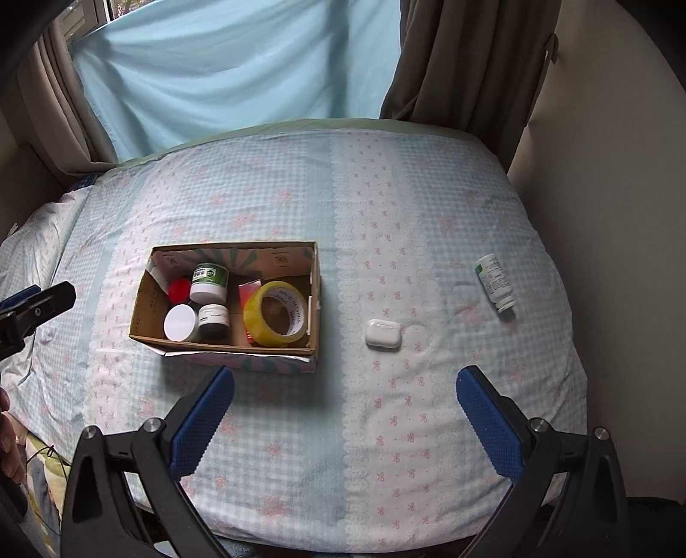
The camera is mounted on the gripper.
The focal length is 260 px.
> which way would the cardboard box @ (142, 309) have to go, left or right, to be in the middle of the frame horizontally?
Right
> Relative to the toppled pill bottle @ (495, 281), how far left/right, up/down and forward/back is the cardboard box @ (142, 309), using the camera's directions? I need it in mm.
625 millimetres left; 49 millimetres down; 66 millimetres back
> Keeping the cardboard box @ (142, 309) where it is, which way must the white earbud case @ (383, 334) be moved to reach it, right or left?
Left
> Is the white earbud case @ (383, 334) more than 100 millimetres in width?
No
